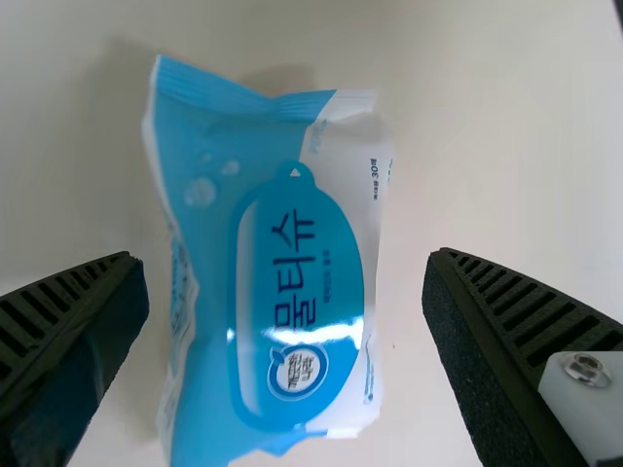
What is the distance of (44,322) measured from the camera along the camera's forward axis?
0.263ft

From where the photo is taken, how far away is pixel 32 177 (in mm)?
126

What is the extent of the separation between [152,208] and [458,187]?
0.479ft

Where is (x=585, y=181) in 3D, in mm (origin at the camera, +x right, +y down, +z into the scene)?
(169, -28, 232)

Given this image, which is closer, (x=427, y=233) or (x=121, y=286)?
(x=121, y=286)

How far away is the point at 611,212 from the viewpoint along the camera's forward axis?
0.246 metres

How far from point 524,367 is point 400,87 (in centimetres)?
13.9

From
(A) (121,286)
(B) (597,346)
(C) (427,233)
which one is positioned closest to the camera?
(B) (597,346)

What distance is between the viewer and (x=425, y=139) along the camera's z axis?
184mm

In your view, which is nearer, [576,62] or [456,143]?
[456,143]

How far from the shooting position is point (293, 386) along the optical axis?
0.355 ft

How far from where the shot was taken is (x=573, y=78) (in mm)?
218

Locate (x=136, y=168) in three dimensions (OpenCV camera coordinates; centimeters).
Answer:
(-6.3, -2.1, 13.7)

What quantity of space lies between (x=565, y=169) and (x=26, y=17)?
265 millimetres

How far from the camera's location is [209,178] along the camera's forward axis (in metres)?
0.103

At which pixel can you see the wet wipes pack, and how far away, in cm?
(293,291), 10.5 cm

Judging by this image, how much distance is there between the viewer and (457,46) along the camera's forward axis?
0.184 meters

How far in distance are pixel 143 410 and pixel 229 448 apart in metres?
0.059
